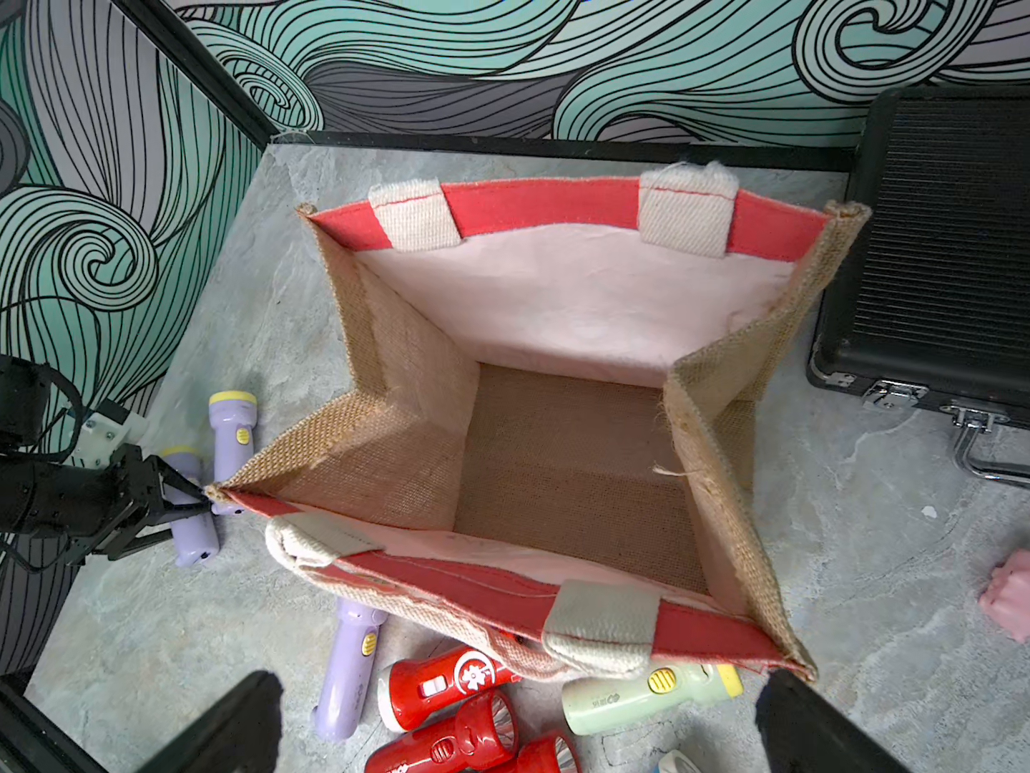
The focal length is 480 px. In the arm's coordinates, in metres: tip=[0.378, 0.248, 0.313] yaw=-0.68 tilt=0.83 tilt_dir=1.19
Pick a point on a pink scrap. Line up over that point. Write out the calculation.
Pink scrap: pixel (1023, 590)
Where the gripper would land: (576, 658)
Gap right in the image ≈ 0.234 m
Gap up in the image ≈ 0.024 m
Image right, in the arm's axes = (cos(yaw), sin(yaw)) = (cos(-0.68), sin(-0.68)) = (0.778, -0.629)
Image up, in the arm's axes = (-sin(yaw), cos(yaw)) = (0.629, 0.778)
Move = gap right × image right + gap up × image up = 0.234 × (0.778, -0.629) + 0.024 × (0.629, 0.778) = (0.197, -0.129) m
New position = tip + move = (0.378, 0.248) + (0.197, -0.129) = (0.575, 0.119) m
Length of the move = √(0.197² + (-0.129)²) = 0.235 m
Lined up already (within 0.02 m)? 0.235 ≥ 0.02, so no
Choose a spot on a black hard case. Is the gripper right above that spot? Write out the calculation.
Black hard case: pixel (1013, 247)
Where the gripper would land: (576, 658)
Gap right in the image ≈ 0.259 m
Gap up in the image ≈ 0.219 m
Image right, in the arm's axes = (cos(yaw), sin(yaw)) = (cos(-0.68), sin(-0.68)) = (0.778, -0.629)
Image up, in the arm's axes = (-sin(yaw), cos(yaw)) = (0.629, 0.778)
Move = gap right × image right + gap up × image up = 0.259 × (0.778, -0.629) + 0.219 × (0.629, 0.778) = (0.339, 0.007) m
New position = tip + move = (0.378, 0.248) + (0.339, 0.007) = (0.717, 0.255) m
Length of the move = √(0.339² + 0.007²) = 0.339 m
Lined up (within 0.02 m)? 0.339 ≥ 0.02, so no
